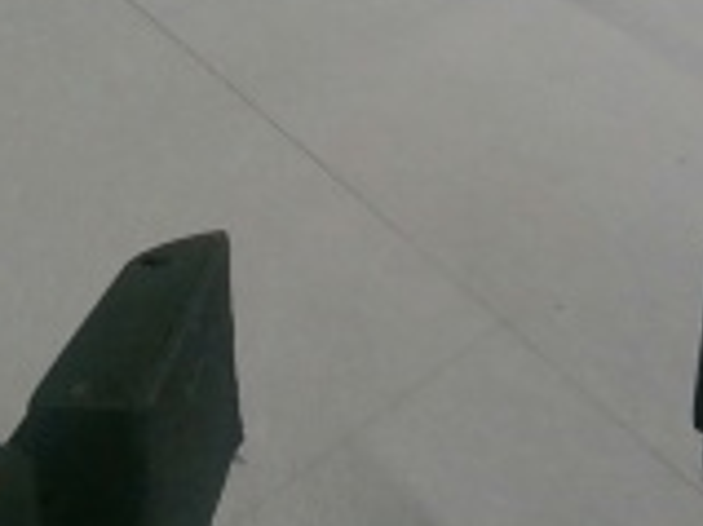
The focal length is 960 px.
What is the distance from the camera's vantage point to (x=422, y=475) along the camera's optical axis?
159 millimetres

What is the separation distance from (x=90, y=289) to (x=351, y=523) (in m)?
0.069

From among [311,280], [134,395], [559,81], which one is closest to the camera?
[134,395]

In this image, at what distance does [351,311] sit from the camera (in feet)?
0.592

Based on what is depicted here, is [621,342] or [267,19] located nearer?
[621,342]

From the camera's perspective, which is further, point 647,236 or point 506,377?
point 647,236

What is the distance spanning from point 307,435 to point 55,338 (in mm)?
50

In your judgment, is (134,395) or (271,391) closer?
(134,395)

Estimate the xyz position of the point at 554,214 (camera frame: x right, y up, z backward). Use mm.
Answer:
(42, 10, -196)

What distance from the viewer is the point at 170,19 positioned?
0.238 meters

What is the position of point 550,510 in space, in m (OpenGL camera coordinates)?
(0.032, -0.040, -0.155)

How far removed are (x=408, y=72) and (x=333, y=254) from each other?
0.191 feet

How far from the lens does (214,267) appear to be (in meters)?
0.095

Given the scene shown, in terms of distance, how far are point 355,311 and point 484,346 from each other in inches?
0.97

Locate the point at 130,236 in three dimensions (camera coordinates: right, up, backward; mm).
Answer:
(-44, 5, -193)

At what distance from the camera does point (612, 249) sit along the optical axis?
0.624 feet

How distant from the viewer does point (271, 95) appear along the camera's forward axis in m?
0.220

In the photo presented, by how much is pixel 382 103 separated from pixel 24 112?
0.263 ft

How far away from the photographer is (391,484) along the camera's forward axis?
0.158 meters

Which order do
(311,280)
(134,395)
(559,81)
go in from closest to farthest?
(134,395) → (311,280) → (559,81)

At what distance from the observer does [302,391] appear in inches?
6.68

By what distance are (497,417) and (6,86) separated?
0.136m

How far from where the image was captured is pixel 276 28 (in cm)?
23.5
